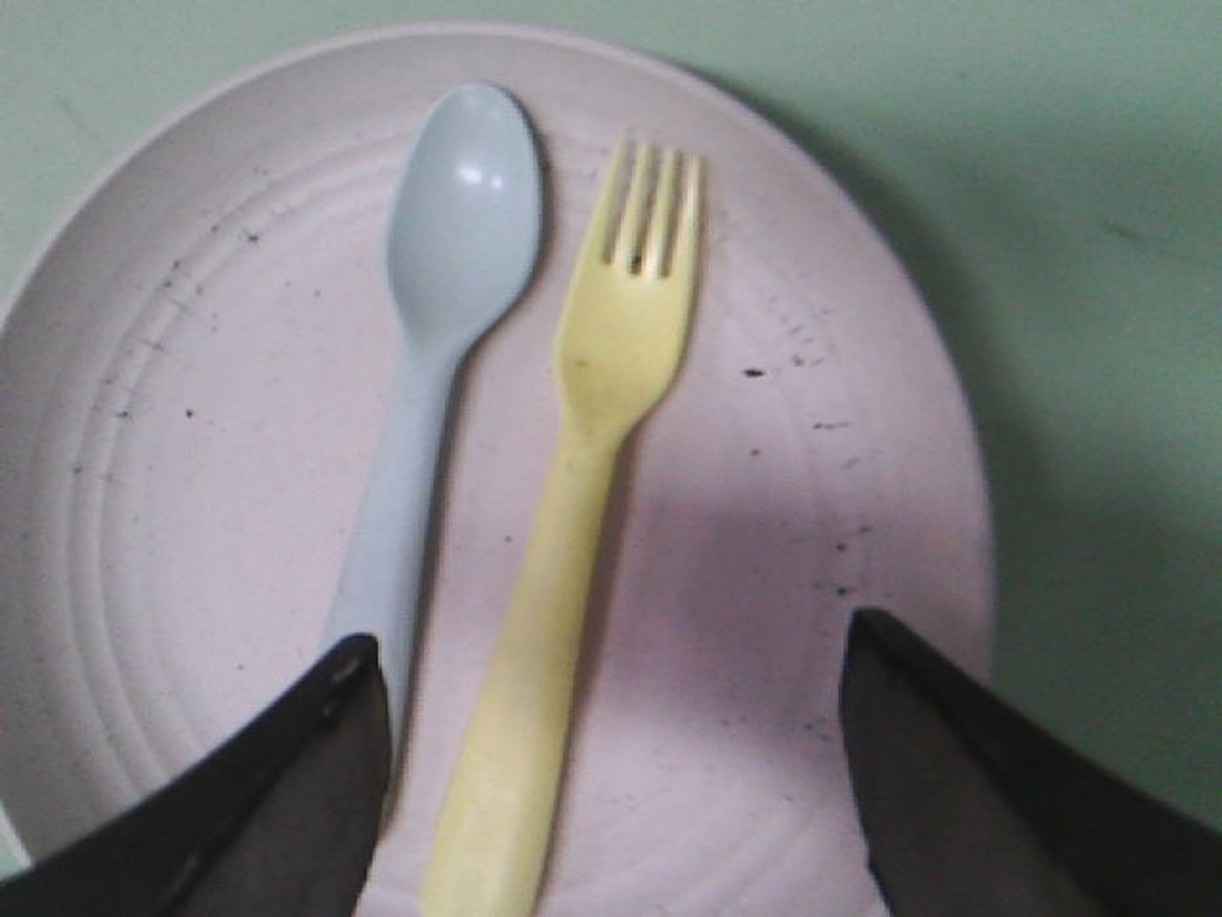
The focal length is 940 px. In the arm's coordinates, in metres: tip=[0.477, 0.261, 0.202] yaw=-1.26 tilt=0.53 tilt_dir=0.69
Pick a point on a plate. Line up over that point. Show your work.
Plate: at (201, 339)
Spot straight below the gripper: (706, 642)
Offset right in the image ≈ -0.107 m
Offset up in the image ≈ 0.067 m
Image right, in the arm's axes = (cos(yaw), sin(yaw)) = (cos(-1.26), sin(-1.26)) = (0.306, -0.952)
Image up, in the arm's axes = (-sin(yaw), cos(yaw)) = (0.952, 0.306)
Move = offset right × image right + offset up × image up = -0.107 × (0.306, -0.952) + 0.067 × (0.952, 0.306) = (0.031, 0.122) m
Target = tip + move = (0.477, 0.261) + (0.031, 0.122) = (0.508, 0.383) m
Distance to move = √(0.031² + 0.122²) = 0.126 m
Already lined up (within 0.02 m)? 0.126 ≥ 0.02, so no
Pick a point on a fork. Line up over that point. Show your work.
Fork: at (621, 335)
Spot straight below the gripper: (706, 642)
Offset right in the image ≈ -0.013 m
Offset up in the image ≈ 0.061 m
Image right, in the arm's axes = (cos(yaw), sin(yaw)) = (cos(-1.26), sin(-1.26)) = (0.306, -0.952)
Image up, in the arm's axes = (-sin(yaw), cos(yaw)) = (0.952, 0.306)
Move = offset right × image right + offset up × image up = -0.013 × (0.306, -0.952) + 0.061 × (0.952, 0.306) = (0.054, 0.031) m
Target = tip + move = (0.477, 0.261) + (0.054, 0.031) = (0.531, 0.292) m
Distance to move = √(0.054² + 0.031²) = 0.062 m
Already lined up (within 0.02 m)? 0.062 ≥ 0.02, so no
